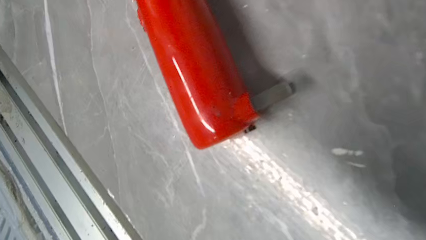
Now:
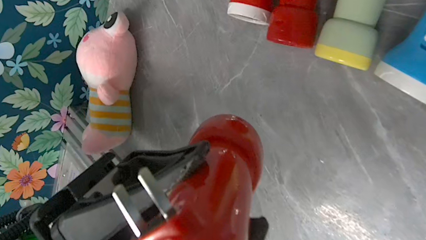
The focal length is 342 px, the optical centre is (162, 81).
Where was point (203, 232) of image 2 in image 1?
moved
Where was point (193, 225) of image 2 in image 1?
moved
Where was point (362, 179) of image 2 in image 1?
out of view
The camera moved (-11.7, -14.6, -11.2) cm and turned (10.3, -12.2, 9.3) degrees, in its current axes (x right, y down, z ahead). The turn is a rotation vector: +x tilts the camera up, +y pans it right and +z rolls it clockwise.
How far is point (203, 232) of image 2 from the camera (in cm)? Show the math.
In image 1: it moved, so can't triangulate
Estimated depth ≈ 11.5 cm
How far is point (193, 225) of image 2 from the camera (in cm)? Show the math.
In image 1: it moved, so can't triangulate
Estimated depth ≈ 11.6 cm
